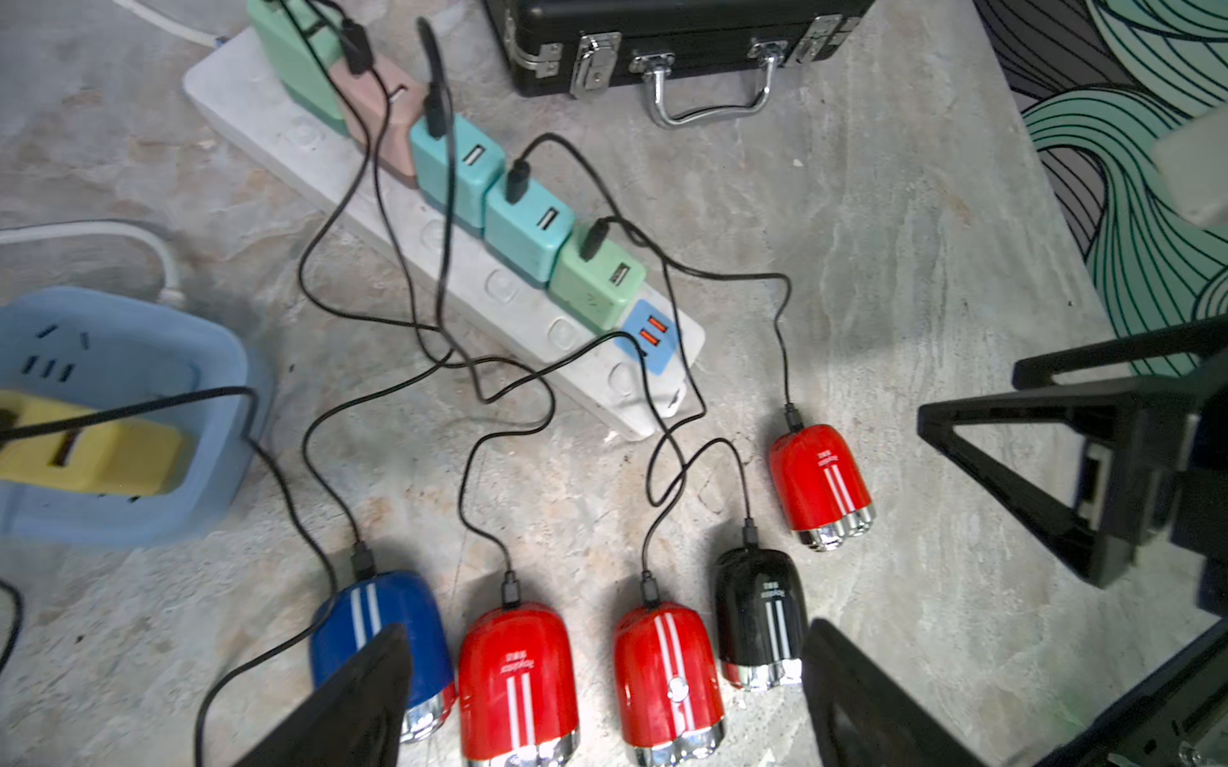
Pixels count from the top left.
The pale blue socket box at (199, 490) lies at roughly 7.3 in from the camera.
The breadth of the black shaver at (762, 612) is about 2.0 in.
Measured in 3D, the distance from the blue shaver at (398, 599) to the pale blue socket box at (199, 490) is 3.7 in.
The actual distance between the white power strip at (506, 292) and the mint-green adapter at (599, 279) is close to 2.4 in.
The picture puts the black shaver at (762, 612) at a depth of 9.4 in.
The width across the mint-green adapter at (599, 279) works out to 1.7 in.
